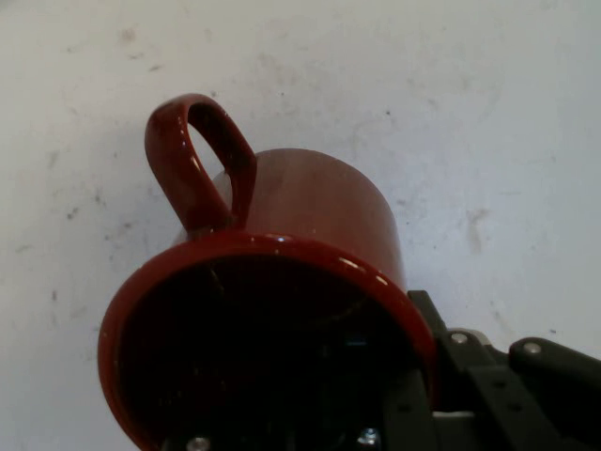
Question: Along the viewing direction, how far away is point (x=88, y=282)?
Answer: Roughly 280 mm.

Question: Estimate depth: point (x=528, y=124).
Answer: Roughly 264 mm.

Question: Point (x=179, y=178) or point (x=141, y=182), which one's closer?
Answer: Point (x=179, y=178).

